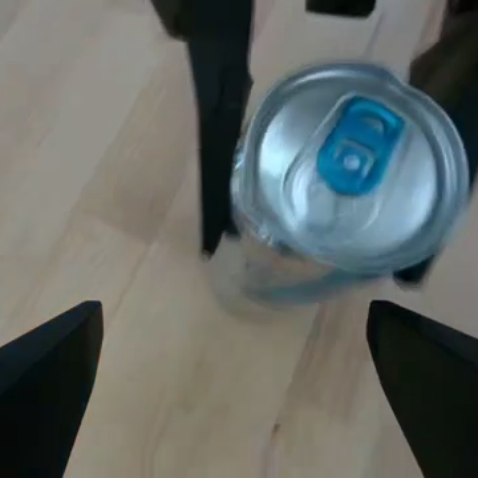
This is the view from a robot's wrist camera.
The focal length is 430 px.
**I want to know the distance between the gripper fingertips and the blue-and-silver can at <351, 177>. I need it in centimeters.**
~4.5 centimeters

